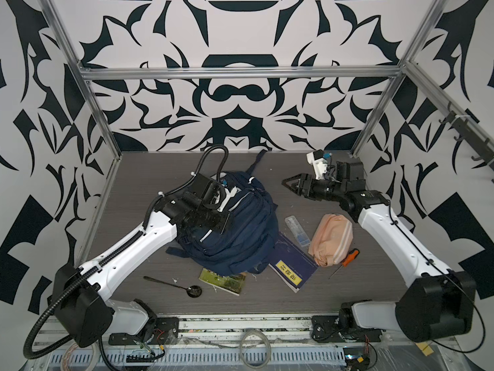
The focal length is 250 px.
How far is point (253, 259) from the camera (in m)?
0.715
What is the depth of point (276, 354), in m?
0.719
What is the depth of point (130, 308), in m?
0.582
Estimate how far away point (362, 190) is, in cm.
64.1
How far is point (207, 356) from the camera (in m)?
0.717
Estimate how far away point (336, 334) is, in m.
0.744
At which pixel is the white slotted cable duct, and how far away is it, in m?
(294, 355), 0.717 m
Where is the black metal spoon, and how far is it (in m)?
(195, 291), 0.807 m
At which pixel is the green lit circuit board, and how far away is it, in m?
(357, 359), 0.715 m
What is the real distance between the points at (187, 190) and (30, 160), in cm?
50.4
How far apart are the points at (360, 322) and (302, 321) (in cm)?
19.6
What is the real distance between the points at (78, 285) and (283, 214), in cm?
75.9
